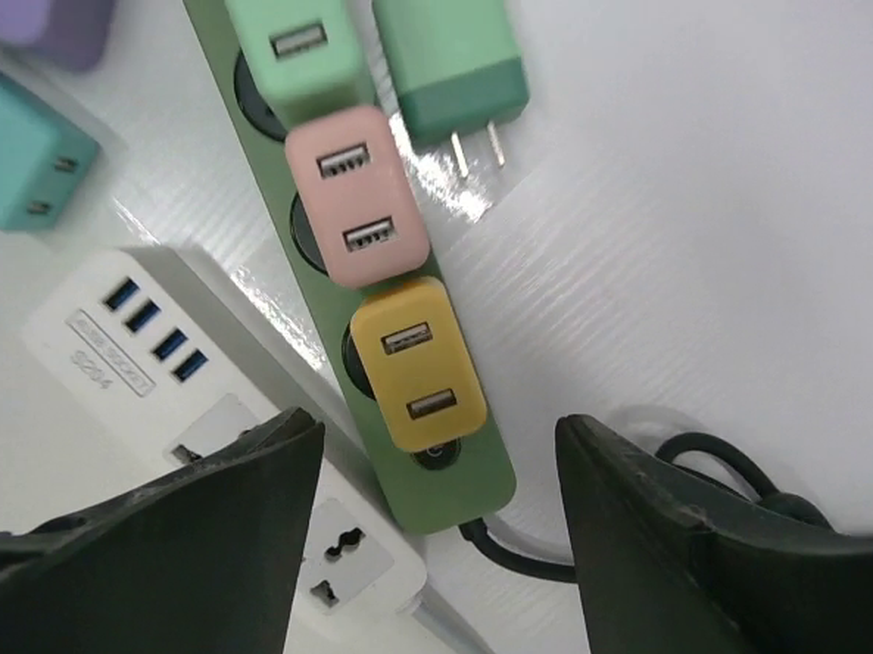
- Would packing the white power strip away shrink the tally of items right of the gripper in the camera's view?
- no
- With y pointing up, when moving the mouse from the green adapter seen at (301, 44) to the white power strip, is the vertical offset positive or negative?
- negative
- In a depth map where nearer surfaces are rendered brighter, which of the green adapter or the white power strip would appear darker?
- the white power strip
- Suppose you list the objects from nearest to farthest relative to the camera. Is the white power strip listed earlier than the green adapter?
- no
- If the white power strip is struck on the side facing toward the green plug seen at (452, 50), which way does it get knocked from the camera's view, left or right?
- left
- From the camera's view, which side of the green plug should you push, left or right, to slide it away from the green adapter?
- left
